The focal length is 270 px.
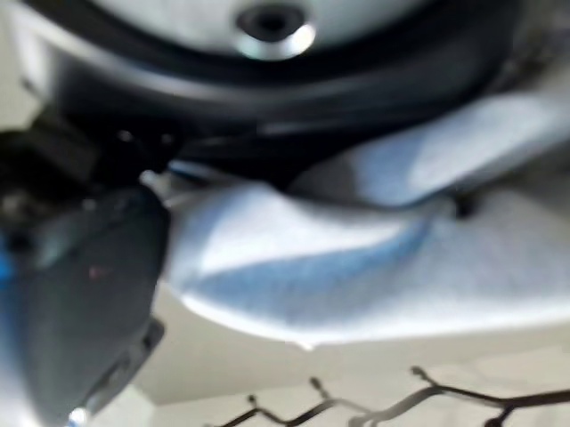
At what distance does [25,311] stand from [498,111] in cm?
10.0

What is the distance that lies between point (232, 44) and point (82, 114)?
0.124 feet

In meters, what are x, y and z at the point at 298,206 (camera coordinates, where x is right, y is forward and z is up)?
(0.004, 0.069, 0.004)

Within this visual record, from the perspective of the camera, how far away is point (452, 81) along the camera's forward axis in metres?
0.06

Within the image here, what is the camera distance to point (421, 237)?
66 millimetres

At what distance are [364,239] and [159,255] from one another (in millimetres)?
52

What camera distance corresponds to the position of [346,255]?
71 mm

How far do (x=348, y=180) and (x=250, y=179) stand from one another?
0.093 ft

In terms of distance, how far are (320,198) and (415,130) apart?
2.8 centimetres

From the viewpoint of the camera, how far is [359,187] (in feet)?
0.23

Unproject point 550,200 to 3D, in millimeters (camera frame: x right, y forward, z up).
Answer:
(61, 61, 5)

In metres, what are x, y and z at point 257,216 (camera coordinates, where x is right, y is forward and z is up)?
(-0.007, 0.071, 0.002)

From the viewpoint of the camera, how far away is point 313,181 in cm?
7.4

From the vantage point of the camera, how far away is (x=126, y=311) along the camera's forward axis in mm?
65

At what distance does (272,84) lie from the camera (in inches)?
2.42

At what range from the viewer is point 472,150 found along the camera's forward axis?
0.200 feet

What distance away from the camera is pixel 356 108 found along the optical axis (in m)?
0.06

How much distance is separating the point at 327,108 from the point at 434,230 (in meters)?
0.04
